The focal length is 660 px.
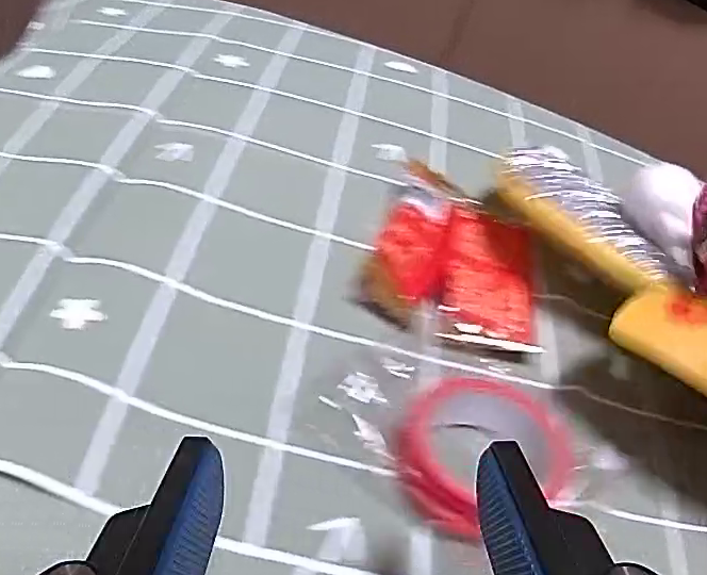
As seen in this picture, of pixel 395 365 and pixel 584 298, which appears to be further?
pixel 584 298

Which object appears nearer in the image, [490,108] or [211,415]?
[211,415]

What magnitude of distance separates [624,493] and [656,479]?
0.019m

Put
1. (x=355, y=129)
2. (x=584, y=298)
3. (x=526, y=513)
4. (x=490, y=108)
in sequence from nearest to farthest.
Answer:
(x=526, y=513) → (x=584, y=298) → (x=355, y=129) → (x=490, y=108)

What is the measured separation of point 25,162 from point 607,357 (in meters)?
0.252

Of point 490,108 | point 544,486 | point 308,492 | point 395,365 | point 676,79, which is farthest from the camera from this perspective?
point 676,79

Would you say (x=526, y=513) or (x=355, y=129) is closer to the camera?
(x=526, y=513)

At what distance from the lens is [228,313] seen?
216 millimetres

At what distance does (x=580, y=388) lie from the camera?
0.773 ft

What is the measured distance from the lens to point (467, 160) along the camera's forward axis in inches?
12.86

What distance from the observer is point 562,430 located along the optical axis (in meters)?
0.218

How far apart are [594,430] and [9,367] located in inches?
7.77

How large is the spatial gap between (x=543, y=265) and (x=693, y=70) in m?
0.395

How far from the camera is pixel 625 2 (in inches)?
20.73

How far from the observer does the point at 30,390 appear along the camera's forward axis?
17.3cm

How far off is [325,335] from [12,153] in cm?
15.4

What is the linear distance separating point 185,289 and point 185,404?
0.154 ft

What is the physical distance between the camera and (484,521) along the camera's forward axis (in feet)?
0.368

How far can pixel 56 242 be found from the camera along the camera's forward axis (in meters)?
0.216

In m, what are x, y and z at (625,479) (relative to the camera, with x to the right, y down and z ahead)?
(0.095, 0.067, 0.209)

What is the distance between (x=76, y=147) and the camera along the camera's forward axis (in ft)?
0.839

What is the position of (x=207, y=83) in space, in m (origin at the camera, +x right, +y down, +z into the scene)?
(-0.074, -0.104, 0.317)

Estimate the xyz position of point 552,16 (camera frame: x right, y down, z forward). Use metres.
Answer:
(0.188, -0.255, 0.562)
